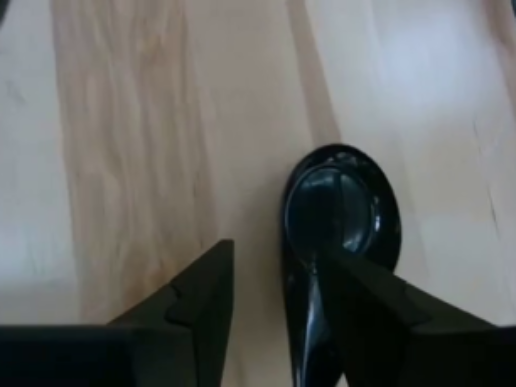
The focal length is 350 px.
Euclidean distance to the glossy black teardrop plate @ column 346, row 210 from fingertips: 3.2cm
